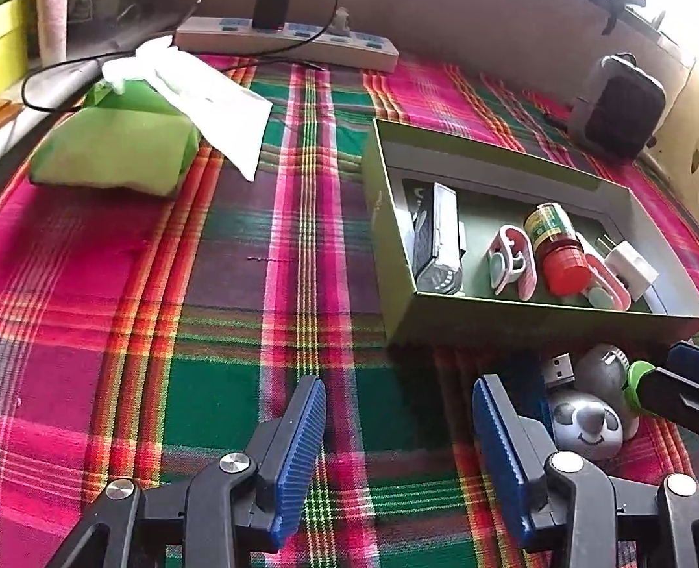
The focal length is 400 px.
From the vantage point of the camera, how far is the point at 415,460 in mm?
144

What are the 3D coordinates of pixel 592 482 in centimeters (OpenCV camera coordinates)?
(4.7, 4.0, 6.1)

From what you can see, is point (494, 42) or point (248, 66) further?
point (494, 42)

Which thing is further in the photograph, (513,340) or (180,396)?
(513,340)

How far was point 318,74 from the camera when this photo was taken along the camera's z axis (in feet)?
1.219

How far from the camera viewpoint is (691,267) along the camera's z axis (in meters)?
0.313

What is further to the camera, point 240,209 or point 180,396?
point 240,209

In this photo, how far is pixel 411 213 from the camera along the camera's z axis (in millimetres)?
241

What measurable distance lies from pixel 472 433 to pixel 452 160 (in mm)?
191

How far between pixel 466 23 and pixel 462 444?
1.974 feet

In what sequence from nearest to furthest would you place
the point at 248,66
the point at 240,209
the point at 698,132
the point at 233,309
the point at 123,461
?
the point at 123,461, the point at 233,309, the point at 240,209, the point at 248,66, the point at 698,132

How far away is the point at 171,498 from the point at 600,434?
163mm

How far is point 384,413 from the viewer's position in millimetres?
156

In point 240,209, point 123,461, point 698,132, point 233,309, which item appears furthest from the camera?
point 698,132

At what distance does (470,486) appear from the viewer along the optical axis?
0.140m

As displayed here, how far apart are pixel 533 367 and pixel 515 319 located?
2.4cm

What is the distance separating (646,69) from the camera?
506 millimetres

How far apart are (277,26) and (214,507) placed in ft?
1.523

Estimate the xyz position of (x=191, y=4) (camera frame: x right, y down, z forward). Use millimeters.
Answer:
(-260, -428, 476)

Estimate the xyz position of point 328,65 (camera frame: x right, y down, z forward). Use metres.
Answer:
(-0.029, -0.242, 0.398)

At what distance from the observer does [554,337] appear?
18.3 cm

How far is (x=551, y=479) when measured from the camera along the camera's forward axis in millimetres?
67

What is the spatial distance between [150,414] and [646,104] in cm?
57.4
